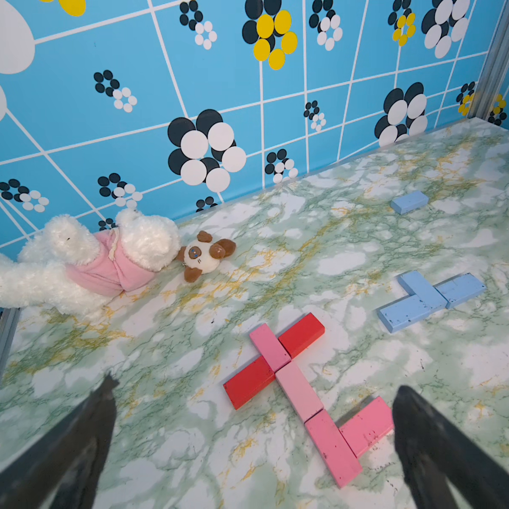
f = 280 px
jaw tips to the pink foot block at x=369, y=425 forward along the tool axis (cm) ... 12.9
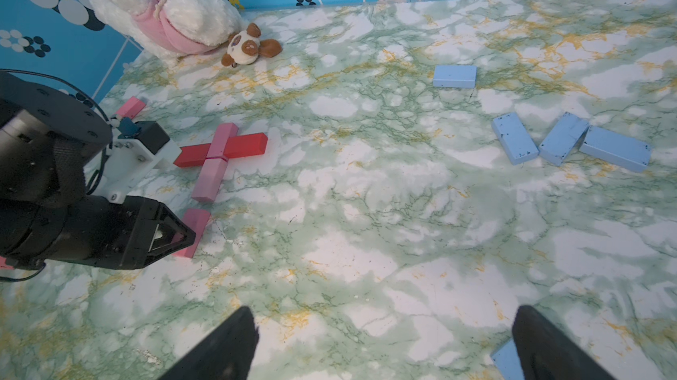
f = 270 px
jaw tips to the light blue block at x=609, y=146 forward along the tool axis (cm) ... 21.9
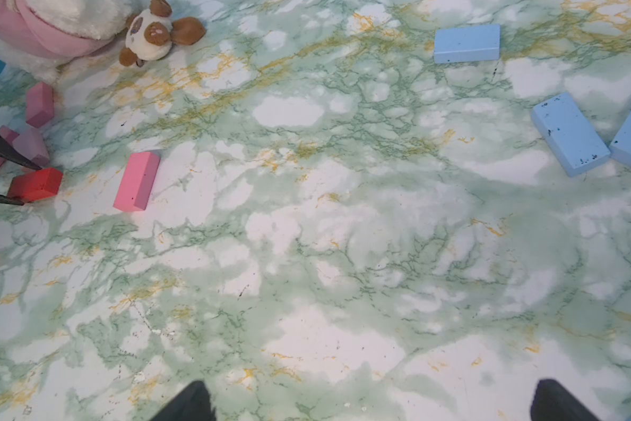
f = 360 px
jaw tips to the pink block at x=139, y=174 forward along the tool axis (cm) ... 28.5
